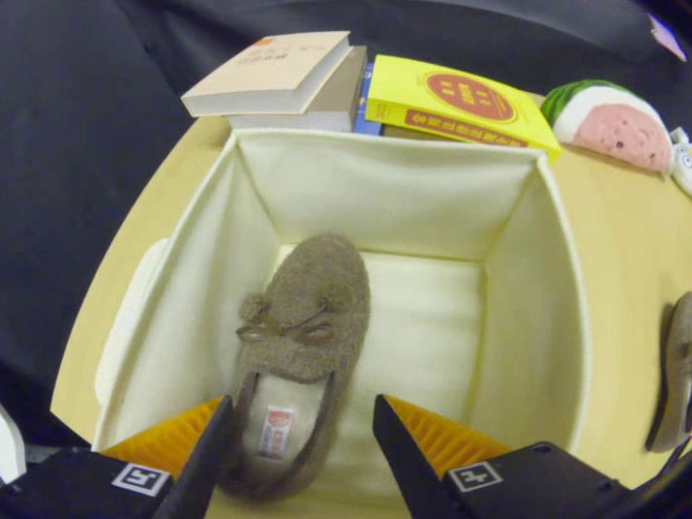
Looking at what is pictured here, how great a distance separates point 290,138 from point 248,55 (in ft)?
1.223

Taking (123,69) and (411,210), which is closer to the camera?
(411,210)

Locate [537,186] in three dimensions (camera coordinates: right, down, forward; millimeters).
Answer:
(106, -45, 142)

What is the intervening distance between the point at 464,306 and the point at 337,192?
14.7cm

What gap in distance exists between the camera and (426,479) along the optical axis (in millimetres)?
69

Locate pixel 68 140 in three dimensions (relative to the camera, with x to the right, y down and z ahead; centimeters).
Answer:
(-62.4, -32.4, 44.3)

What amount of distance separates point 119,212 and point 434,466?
0.863 meters

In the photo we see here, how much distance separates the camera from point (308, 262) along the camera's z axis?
212mm

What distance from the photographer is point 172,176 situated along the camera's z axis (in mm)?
373

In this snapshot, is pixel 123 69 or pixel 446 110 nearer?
pixel 446 110

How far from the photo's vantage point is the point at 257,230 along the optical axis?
0.702ft

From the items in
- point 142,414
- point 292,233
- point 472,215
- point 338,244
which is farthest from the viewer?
point 292,233

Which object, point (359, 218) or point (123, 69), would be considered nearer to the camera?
point (359, 218)

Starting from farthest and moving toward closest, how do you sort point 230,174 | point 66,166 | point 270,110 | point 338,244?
1. point 66,166
2. point 270,110
3. point 338,244
4. point 230,174

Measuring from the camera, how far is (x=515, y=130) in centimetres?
32.2

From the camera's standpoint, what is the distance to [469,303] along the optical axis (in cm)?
24.4

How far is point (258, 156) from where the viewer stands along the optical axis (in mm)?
171

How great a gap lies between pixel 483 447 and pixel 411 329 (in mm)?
159

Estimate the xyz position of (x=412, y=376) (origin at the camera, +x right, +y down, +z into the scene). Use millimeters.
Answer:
(53, 102, 221)

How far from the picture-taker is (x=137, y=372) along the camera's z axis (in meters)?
0.100

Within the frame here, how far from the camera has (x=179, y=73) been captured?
59.8 centimetres

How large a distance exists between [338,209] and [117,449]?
0.662 feet

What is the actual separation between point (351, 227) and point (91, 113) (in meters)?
0.735
